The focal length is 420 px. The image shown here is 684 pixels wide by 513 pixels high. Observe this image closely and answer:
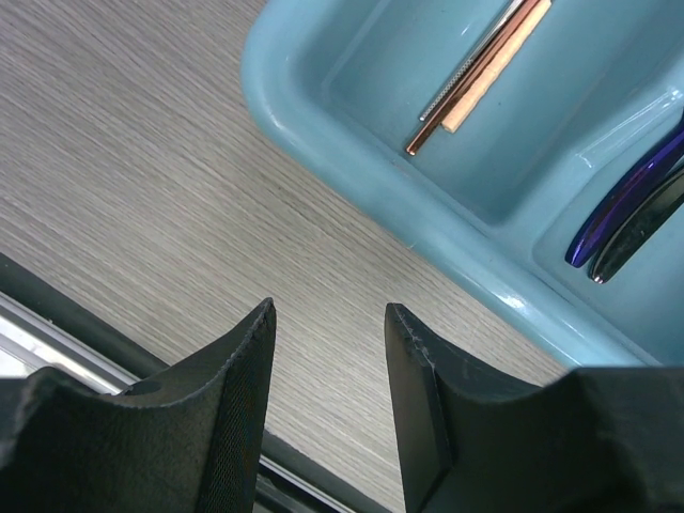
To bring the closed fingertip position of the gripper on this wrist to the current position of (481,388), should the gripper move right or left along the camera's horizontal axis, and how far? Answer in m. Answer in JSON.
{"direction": "right", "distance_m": 0.027}

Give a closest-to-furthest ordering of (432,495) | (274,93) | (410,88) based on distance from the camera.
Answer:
(432,495) → (274,93) → (410,88)

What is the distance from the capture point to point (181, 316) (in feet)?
0.850

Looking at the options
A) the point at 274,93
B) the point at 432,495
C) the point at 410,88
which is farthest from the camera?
the point at 410,88

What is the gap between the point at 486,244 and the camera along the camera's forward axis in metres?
0.158

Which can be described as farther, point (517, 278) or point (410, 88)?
point (410, 88)

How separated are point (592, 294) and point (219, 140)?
234 millimetres

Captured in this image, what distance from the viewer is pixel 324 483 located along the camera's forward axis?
0.929 ft

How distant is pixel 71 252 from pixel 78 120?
0.078 meters

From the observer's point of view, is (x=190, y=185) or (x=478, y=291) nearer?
(x=478, y=291)

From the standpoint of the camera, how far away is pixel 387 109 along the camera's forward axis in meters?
0.227

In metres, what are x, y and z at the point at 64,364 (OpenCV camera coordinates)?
(-0.180, 0.068, 0.268)

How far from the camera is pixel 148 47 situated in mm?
228

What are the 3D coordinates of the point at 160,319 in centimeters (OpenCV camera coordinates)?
(-11.3, 3.7, 26.0)

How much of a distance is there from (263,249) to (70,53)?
5.95 inches

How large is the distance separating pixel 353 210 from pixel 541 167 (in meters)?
0.101

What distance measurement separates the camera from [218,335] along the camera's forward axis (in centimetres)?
26.1

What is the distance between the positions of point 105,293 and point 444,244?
0.696 ft

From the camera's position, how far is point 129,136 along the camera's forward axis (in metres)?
0.238

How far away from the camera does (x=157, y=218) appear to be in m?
0.247

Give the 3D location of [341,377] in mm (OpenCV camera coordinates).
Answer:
(-1, 75, 266)

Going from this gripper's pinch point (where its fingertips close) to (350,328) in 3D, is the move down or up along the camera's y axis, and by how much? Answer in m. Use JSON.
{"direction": "down", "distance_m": 0.025}

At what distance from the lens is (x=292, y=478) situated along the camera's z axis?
11.24 inches

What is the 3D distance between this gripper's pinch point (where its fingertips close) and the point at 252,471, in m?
0.060

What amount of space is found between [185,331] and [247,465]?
180 mm

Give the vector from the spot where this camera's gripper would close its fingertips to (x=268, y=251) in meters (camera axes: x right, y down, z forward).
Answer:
(-0.041, -0.022, 0.101)

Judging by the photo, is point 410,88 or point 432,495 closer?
point 432,495
